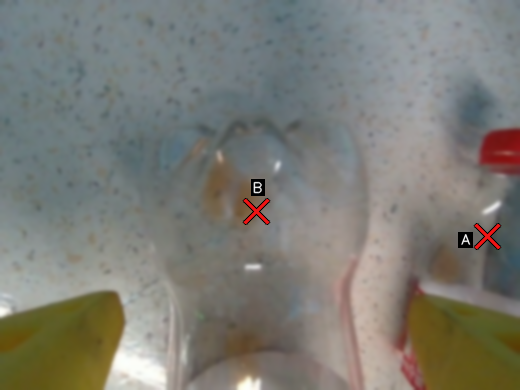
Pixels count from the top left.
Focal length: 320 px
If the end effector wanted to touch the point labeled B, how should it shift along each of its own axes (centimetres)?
left 0.4, up 0.2, forward 5.4
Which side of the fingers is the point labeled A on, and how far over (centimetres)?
right 13.7
